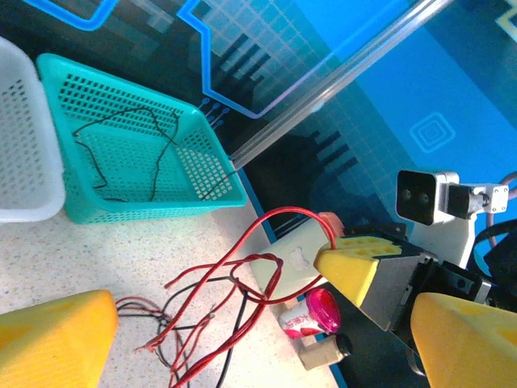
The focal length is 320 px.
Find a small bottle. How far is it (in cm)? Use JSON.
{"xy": [327, 352], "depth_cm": 64.4}
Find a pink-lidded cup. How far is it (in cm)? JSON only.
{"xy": [315, 315], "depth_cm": 63.2}
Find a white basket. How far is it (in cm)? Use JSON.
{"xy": [31, 166], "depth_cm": 35.6}
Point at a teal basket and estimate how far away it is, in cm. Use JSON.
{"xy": [110, 158], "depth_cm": 56.7}
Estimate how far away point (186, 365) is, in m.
0.456
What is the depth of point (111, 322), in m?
0.092
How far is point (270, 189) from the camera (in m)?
0.942
